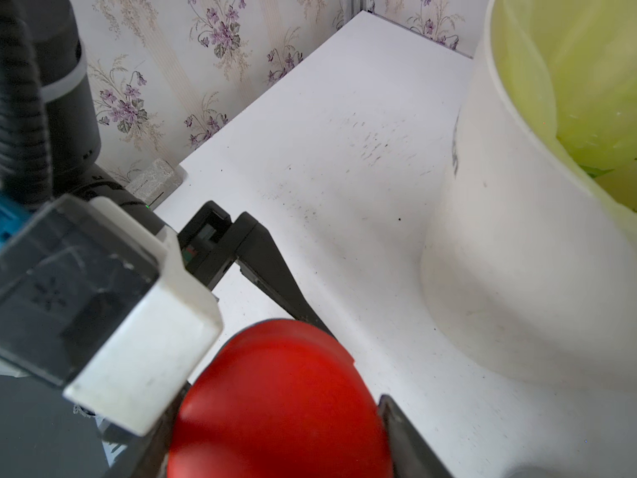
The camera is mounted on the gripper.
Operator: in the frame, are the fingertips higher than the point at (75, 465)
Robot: Yes.
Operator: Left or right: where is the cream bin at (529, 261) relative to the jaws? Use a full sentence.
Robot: Measured against the claw, the cream bin at (529, 261) lies right.
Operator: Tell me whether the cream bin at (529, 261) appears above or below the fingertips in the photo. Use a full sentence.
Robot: The cream bin at (529, 261) appears above the fingertips in the photo.
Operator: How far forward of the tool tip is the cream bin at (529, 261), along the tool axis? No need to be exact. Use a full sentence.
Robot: Measured along the approach axis, the fingertips are short of the cream bin at (529, 261) by 6 cm.
